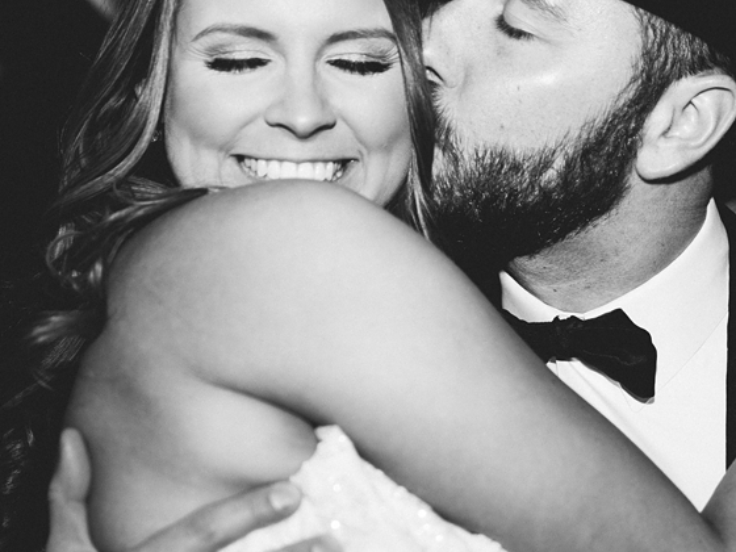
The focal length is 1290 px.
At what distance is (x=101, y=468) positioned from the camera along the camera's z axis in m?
1.49

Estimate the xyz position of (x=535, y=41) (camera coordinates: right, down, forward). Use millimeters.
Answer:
(239, -335, 1817)

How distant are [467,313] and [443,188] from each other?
1.83 feet

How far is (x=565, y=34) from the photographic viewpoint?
1.82 m

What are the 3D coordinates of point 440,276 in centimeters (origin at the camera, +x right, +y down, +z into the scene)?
(8, 0, 136)

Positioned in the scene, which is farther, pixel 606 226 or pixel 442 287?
pixel 606 226

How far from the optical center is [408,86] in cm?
174

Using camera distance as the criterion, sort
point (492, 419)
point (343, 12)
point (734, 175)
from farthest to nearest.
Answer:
point (734, 175) → point (343, 12) → point (492, 419)

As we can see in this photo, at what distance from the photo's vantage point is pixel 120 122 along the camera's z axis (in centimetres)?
183

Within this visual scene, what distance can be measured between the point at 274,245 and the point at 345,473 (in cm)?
26

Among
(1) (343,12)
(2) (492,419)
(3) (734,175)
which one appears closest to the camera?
(2) (492,419)

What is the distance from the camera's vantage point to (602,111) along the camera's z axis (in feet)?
6.02

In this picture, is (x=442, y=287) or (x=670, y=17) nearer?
(x=442, y=287)

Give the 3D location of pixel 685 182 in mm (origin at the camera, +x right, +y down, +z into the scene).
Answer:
(489, -145, 1949)

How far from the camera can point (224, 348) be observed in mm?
1337

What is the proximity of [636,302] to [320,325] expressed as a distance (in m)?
0.79

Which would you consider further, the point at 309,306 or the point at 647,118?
the point at 647,118

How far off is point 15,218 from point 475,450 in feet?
6.59

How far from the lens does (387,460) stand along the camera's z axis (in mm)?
1362

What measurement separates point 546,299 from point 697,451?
0.35 metres

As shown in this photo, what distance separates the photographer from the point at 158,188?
1689 mm

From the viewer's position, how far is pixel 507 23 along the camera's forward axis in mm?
1834

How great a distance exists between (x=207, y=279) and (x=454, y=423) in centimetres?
30
